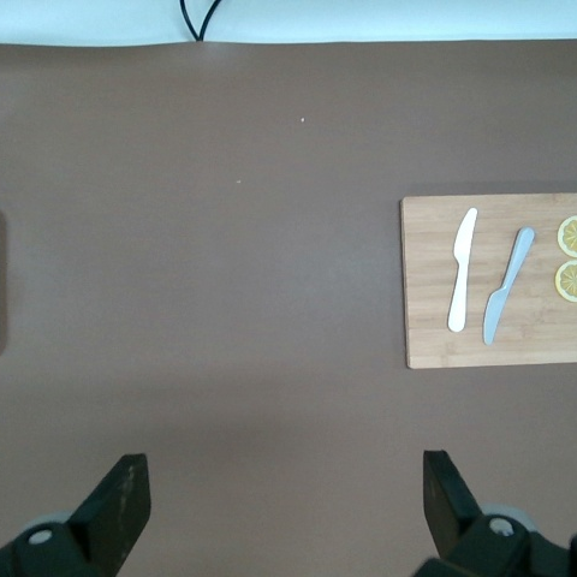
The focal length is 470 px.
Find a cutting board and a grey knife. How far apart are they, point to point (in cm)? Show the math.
Cutting board: pixel (542, 327), depth ≈ 64.3 cm
Grey knife: pixel (497, 301), depth ≈ 64.1 cm
Offset in the image plane ≈ 7.4 cm
Depth offset = 64.3 - 64.1 = 0.2 cm
Distance = √(offset in the image plane² + depth offset²) = √(7.4² + 0.2²) = 7.4 cm
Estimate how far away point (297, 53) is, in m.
0.665
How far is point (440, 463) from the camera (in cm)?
13.5
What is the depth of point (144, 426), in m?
0.635
